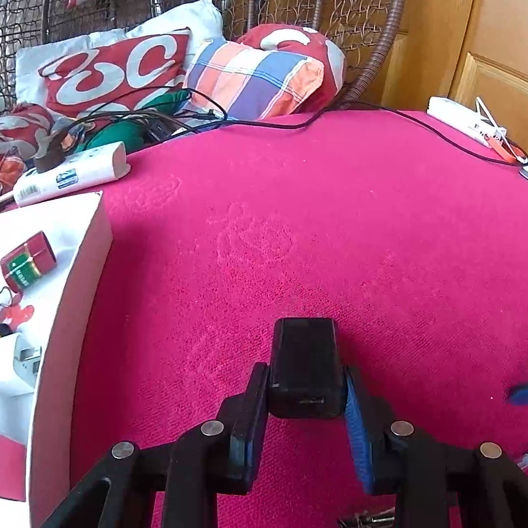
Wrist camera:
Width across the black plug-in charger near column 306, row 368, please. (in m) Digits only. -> 0.027
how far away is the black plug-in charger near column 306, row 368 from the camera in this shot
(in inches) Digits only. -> 4.3
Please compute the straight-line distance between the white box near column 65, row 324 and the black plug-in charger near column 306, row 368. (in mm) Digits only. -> 116
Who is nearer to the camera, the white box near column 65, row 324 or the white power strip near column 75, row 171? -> white box
